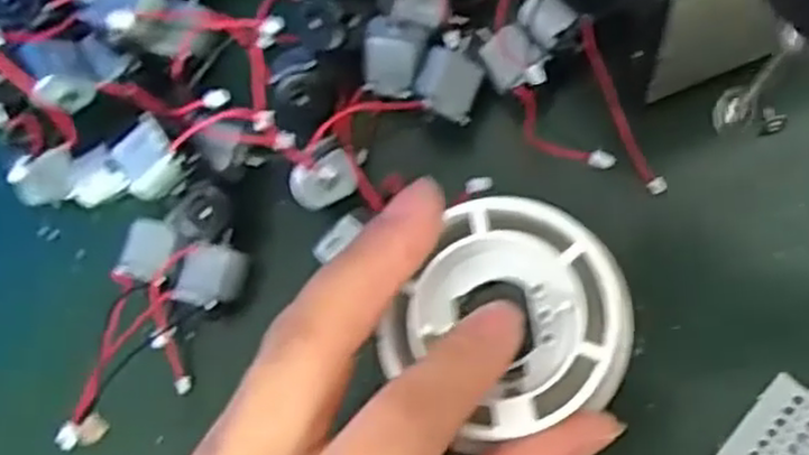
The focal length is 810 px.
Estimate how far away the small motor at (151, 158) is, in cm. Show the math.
Edges: (127, 134), (169, 194)
Real span ≈ 2.2 cm
Span in the image = √((169 − 127)² + (194 − 134)²) = 73 px
Depth = focal length × real span / span in the image = 810 × 2.2 / 73 = 24.4 cm
